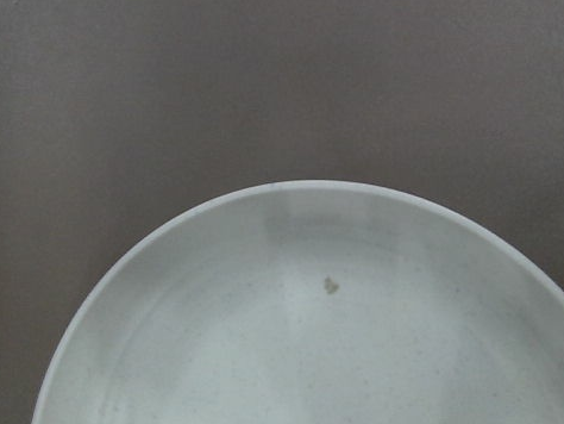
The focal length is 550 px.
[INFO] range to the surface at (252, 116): 0.222 m
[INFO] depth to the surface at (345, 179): 0.207 m
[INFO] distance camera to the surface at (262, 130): 0.220 m
